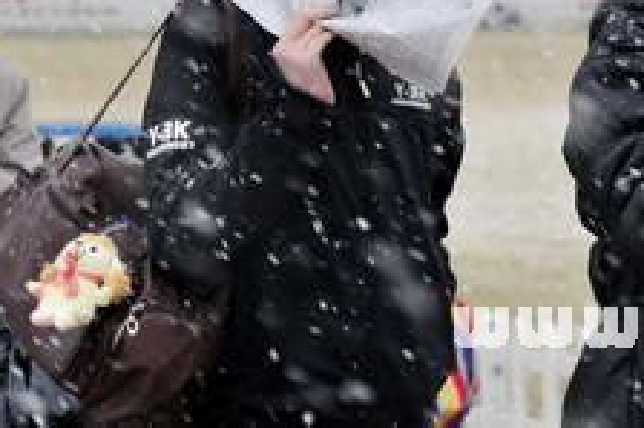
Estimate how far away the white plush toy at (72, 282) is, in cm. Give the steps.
Edges: (29, 320), (120, 254)
Actual size ~ 15.4 cm
Apparent size = sqrt((120 - 29)**2 + (320 - 254)**2) = 112 px
Focal length ~ 5380 px
Depth = focal length * actual size / apparent size = 5380 * 15.4 / 112 = 739.8 cm
